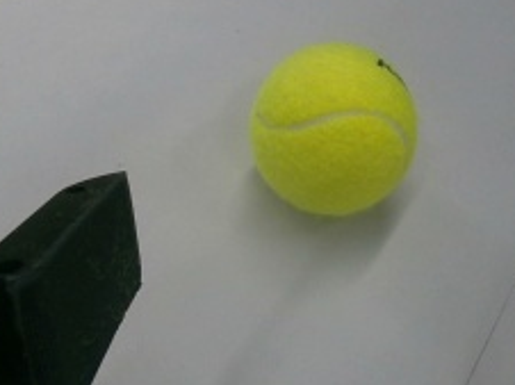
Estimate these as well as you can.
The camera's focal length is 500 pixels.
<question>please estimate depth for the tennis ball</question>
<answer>16.9 centimetres.</answer>
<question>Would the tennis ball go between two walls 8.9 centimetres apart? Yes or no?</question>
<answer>yes</answer>
